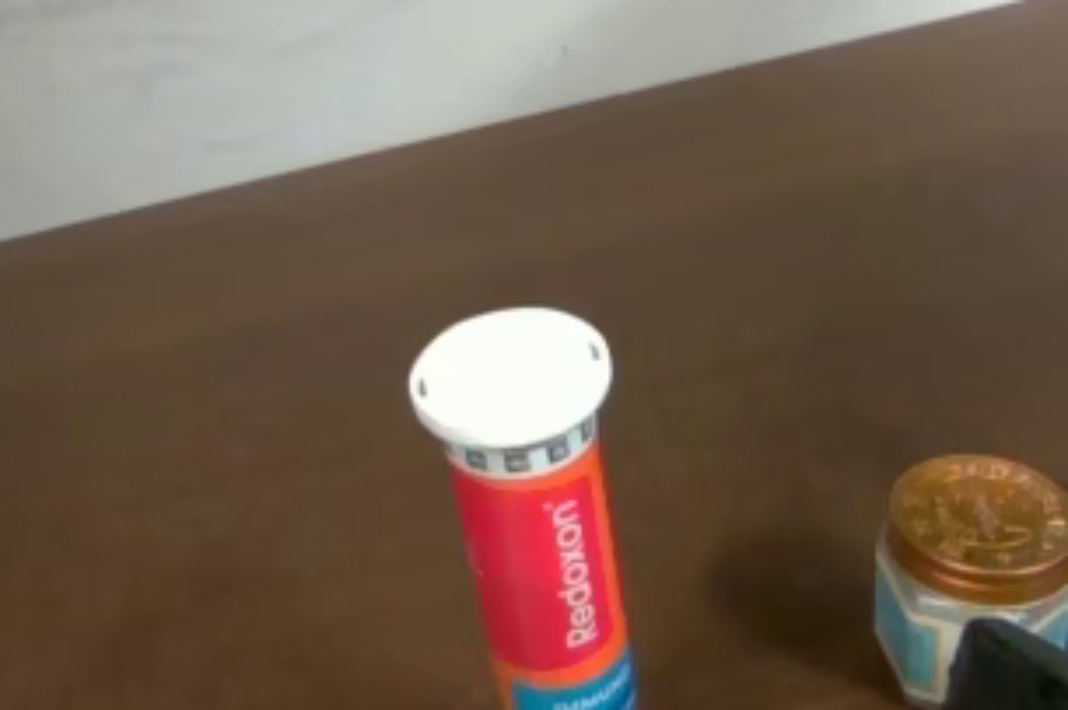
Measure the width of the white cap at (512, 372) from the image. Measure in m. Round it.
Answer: 0.03 m
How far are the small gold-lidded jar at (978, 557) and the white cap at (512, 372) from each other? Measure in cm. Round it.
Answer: 13 cm
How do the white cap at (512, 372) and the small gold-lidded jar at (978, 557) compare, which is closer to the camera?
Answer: The white cap
